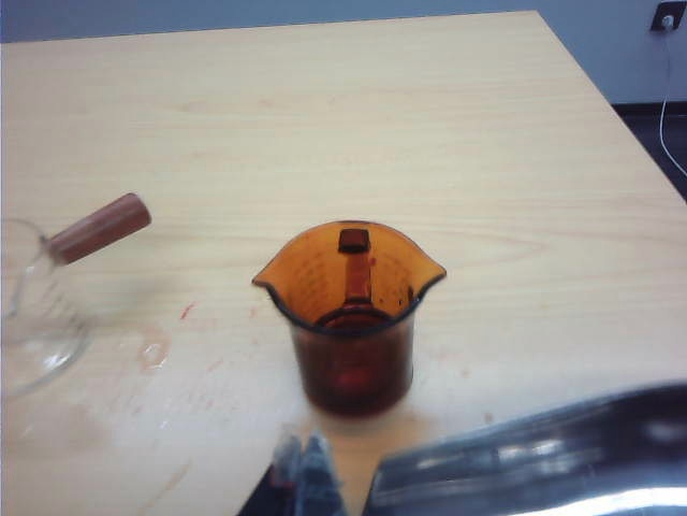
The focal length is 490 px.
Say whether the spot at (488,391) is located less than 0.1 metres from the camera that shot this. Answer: No.
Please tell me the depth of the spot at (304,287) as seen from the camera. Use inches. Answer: I'd say 7.8 inches.
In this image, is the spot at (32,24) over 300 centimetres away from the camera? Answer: No.
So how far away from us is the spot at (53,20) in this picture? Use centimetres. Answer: Around 148.4 centimetres.
